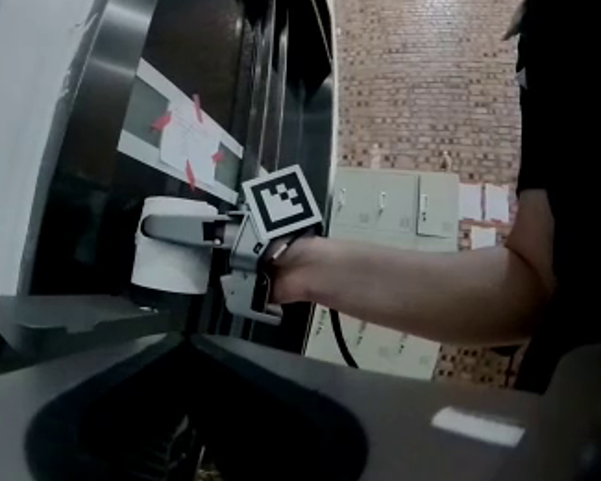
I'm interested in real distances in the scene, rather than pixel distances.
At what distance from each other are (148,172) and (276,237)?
1.634 feet

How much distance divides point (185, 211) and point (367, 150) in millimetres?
2409

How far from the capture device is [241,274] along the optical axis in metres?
0.288

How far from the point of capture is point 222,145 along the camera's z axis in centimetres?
95.6

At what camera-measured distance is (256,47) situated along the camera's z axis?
44.72 inches

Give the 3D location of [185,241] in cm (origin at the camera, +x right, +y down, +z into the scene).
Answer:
(-11.1, 0.3, 26.0)

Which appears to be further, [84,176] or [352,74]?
[352,74]

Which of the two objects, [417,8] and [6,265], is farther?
[417,8]

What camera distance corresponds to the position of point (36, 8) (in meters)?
0.140

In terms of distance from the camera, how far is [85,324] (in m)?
0.164

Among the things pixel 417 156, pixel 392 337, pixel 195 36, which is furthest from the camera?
pixel 417 156

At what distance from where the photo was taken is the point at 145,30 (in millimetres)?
259

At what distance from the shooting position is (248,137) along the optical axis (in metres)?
1.113

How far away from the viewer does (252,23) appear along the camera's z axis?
1099 mm

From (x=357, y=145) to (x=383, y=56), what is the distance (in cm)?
101.5

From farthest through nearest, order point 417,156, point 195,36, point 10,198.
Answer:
point 417,156 → point 195,36 → point 10,198

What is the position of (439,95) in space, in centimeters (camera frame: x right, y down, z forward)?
(133.7, -123.2, 243.3)

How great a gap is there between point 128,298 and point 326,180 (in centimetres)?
189.6

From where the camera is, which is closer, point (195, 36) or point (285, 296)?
point (285, 296)

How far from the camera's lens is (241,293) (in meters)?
0.294

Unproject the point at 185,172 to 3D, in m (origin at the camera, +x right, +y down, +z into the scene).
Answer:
(-0.327, -0.199, 0.754)

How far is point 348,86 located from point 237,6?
1816 mm

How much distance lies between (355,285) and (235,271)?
119 mm
